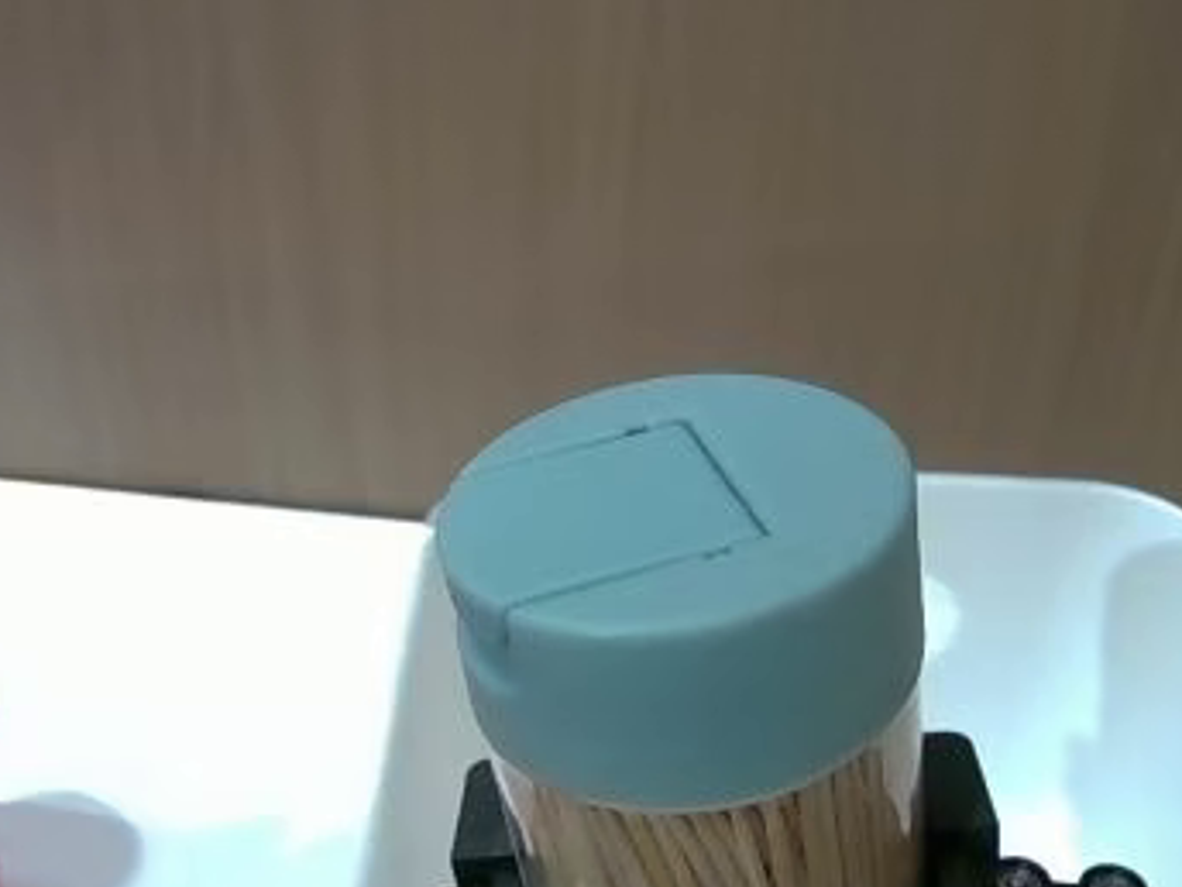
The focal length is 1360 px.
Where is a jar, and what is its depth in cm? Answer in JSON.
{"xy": [678, 562], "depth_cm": 11.4}
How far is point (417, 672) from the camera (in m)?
0.28
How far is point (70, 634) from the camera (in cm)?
43.6
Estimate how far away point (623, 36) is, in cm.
38.9
